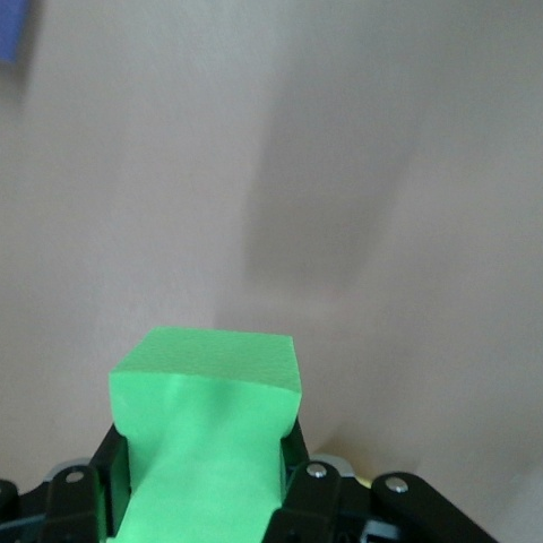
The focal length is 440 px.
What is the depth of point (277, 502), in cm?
13.4
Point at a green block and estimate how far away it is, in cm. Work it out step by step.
Position in the image: (206, 401)
Endpoints: (123, 435), (284, 436)
Span in pixels = √((284 - 123)² + (436 - 435)²) = 161 px
Actual span ≈ 5.0 cm
Depth = focal length × actual span / span in pixels = 440 × 5.0 / 161 = 13.7 cm
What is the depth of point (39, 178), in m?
0.266
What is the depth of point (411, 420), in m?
0.292
